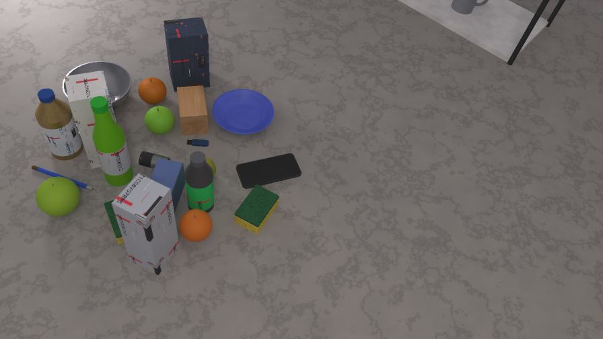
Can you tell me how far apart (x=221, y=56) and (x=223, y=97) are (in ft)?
0.605

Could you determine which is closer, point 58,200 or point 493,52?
point 58,200

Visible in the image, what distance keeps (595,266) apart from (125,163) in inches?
41.65

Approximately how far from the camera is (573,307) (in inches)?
41.42

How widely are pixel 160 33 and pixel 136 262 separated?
2.366 feet

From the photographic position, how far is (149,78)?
1.228 meters

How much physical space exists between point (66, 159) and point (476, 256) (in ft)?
3.064

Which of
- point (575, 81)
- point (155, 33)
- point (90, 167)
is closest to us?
point (90, 167)

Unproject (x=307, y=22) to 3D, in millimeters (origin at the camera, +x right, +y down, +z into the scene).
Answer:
(18, -451, 1538)

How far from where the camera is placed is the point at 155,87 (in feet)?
3.987

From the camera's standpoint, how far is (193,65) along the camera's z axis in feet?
4.086

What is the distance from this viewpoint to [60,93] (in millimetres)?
1244

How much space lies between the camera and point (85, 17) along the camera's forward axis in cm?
143.0

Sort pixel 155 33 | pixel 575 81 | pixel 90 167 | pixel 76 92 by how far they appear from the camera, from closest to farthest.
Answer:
pixel 76 92
pixel 90 167
pixel 155 33
pixel 575 81

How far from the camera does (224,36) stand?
1.451m

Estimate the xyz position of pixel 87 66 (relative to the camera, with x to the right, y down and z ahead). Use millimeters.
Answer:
(-528, -255, 1238)

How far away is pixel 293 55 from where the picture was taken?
56.55 inches

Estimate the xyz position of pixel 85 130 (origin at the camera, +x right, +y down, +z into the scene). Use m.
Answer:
(-0.442, -0.079, 1.024)

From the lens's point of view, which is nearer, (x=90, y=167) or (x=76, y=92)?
(x=76, y=92)

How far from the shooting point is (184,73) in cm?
125.7

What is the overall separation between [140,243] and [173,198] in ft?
0.517

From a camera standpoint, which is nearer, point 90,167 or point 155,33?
point 90,167

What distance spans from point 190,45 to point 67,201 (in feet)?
1.499
